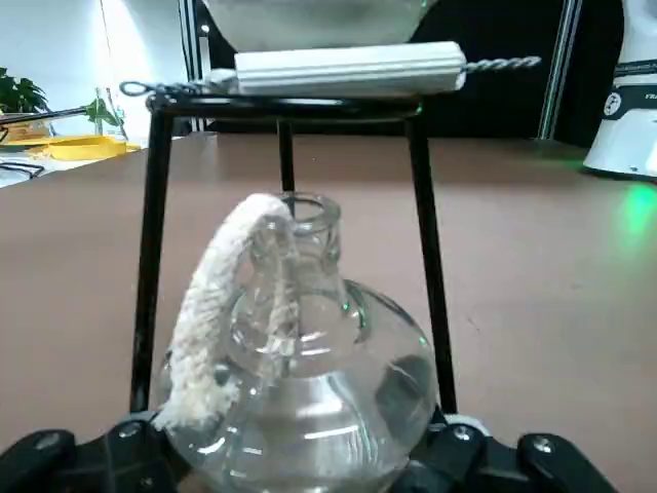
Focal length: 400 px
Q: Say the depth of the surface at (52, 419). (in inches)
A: It's roughly 6 in from the lens.
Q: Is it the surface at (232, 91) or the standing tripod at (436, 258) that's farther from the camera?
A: The standing tripod at (436, 258), by depth.
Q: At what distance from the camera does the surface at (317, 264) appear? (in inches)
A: 5 in, roughly.
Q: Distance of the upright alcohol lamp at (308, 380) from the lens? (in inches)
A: About 4 in.
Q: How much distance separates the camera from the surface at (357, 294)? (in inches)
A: Roughly 5 in from the viewpoint.
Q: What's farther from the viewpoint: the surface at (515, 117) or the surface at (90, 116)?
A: It's the surface at (515, 117).
